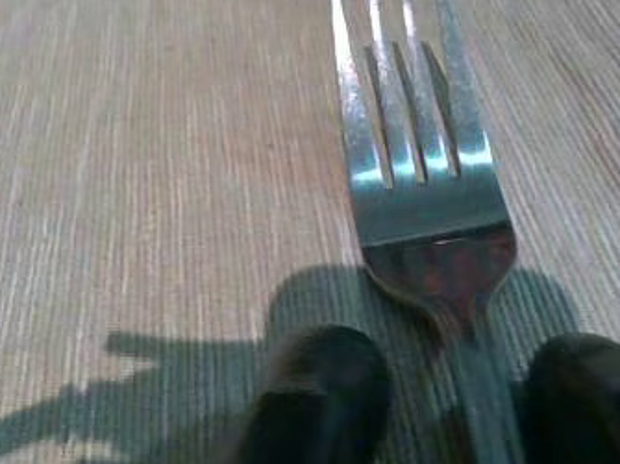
**Question:** what depth is the silver fork at (415, 161) at
A) 8.7 cm
B) 14.2 cm
C) 5.3 cm
D) 3.3 cm
**Answer:** B)

**Question:** Between the silver fork at (415, 161) and the surface at (67, 461), what's the distance?
A) 13.4 cm
B) 7.8 cm
**Answer:** B)

**Question:** depth from camera for the surface at (67, 461)
A) 11.7 cm
B) 24.4 cm
**Answer:** A)

**Question:** farther from camera: the surface at (215, 278) or the surface at (572, 413)?
A) the surface at (215, 278)
B) the surface at (572, 413)
**Answer:** A)

